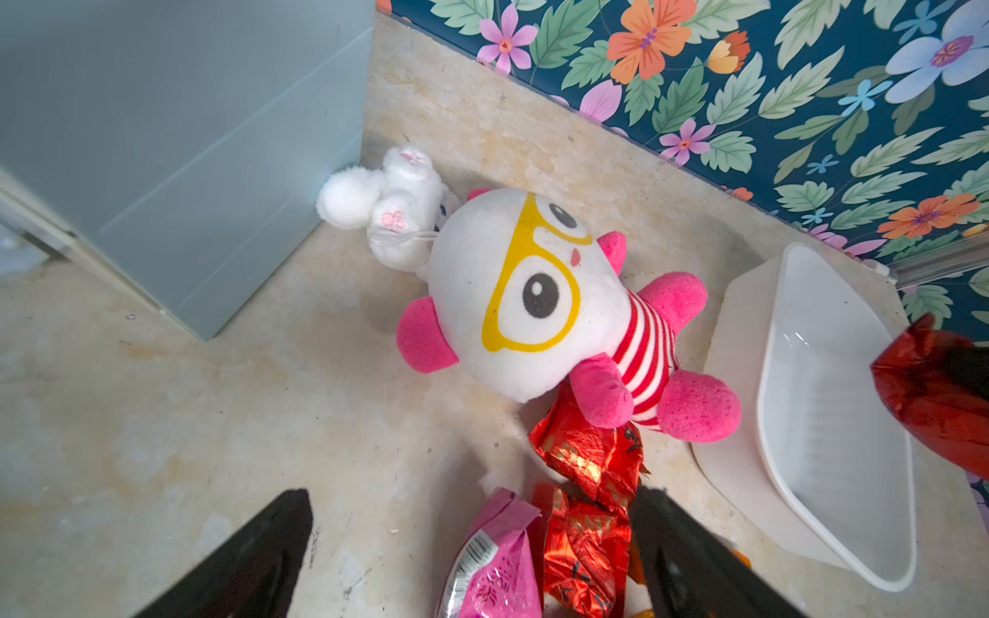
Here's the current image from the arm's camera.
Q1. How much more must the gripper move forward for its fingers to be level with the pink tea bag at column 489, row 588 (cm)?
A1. Roughly 3.0 centimetres.

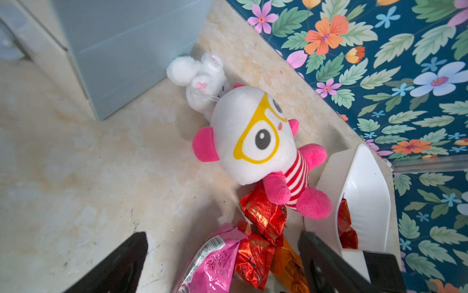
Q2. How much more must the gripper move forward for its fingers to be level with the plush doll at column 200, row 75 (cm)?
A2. Roughly 14.8 centimetres.

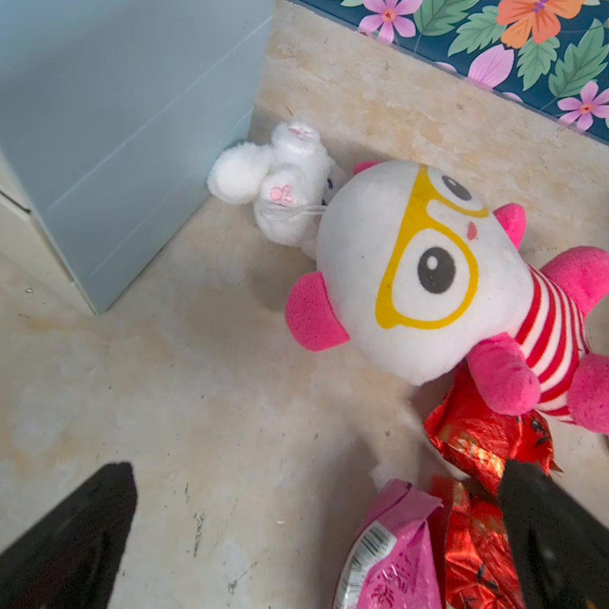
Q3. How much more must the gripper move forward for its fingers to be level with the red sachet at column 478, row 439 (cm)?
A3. Roughly 9.0 centimetres.

